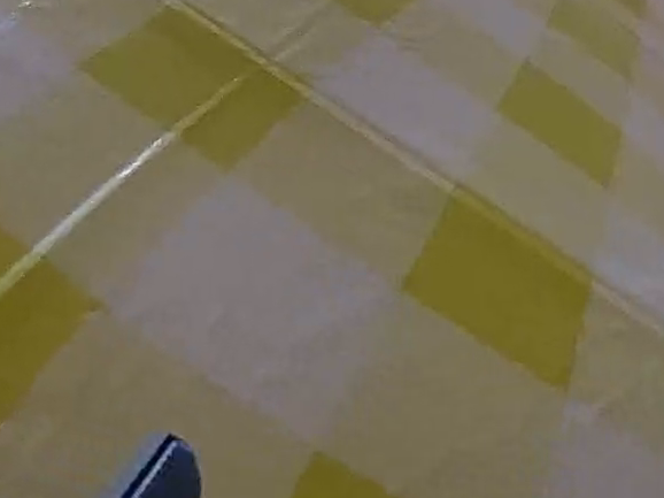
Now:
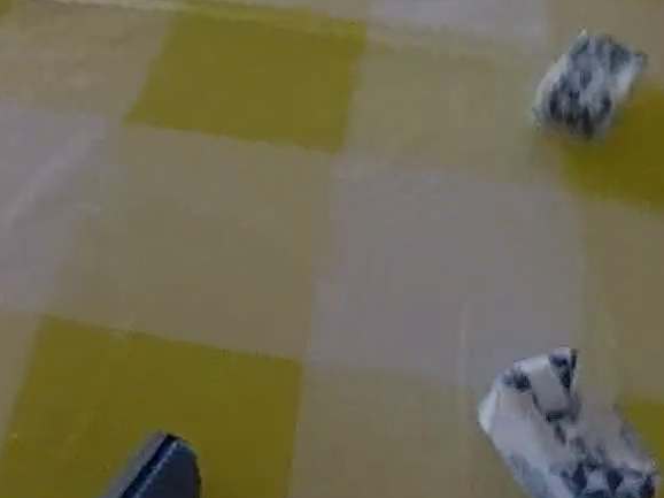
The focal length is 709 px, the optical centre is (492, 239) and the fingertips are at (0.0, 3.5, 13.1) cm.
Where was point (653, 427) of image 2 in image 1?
out of view
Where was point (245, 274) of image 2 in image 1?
[489, 474]
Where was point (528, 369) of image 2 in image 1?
out of view
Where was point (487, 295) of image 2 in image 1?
out of view
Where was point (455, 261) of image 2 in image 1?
out of view
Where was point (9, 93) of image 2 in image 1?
[293, 202]
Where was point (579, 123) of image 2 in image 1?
out of view
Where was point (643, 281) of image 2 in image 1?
out of view
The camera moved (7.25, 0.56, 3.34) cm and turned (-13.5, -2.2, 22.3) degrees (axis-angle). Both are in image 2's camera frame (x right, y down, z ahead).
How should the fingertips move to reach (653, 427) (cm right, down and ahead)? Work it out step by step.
Match in image 1: out of view, so can't triangulate
Depth ≈ 14.7 cm
Right of the camera ≈ 3.5 cm
Down from the camera ≈ 4.1 cm
From the fingertips = (right, down, depth) - fingertips = (3.5, 4.1, 14.7) - (0.0, 3.5, 13.1) = (3.5, 0.6, 1.6) cm
Would closing now pinch that exact spot? maybe
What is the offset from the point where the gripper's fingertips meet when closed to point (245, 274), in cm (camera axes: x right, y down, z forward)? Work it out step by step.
Match in image 1: (489, 474)
Lens distortion: small
Corrected for the turn = (489, 474) rotated by (13.5, 2.2, -22.3) degrees = (569, 283)
Disparity in x = 569 - 245 = 324 px
Pixels from centre = 569 - 492 = 77 px
Depth = (focal length * move right - pixels from centre * move ahead) / disparity = (709 * 7.25 - 77 * 3.34) / 324 = (5140.25 - 257.18) / 324 = 4883.07 / 324 = 15.1 cm
Right of the camera ≈ -5.5 cm
Down from the camera ≈ 0.8 cm
From the fingertips = (right, down, depth) - fingertips = (-5.5, 0.8, 15.1) - (0.0, 3.5, 13.1) = (-5.5, -2.7, 2.0) cm
Would closing now pinch that exact spot? no
